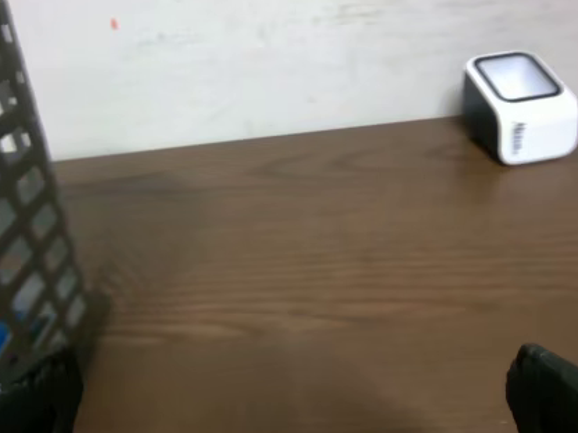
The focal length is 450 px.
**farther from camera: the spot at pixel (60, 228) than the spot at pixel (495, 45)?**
No.

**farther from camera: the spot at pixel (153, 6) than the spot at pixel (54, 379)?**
Yes.

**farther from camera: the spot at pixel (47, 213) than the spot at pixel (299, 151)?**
No.

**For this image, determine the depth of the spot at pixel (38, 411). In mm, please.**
87

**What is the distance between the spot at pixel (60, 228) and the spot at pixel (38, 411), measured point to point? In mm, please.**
218

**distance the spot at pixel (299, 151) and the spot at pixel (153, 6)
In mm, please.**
245

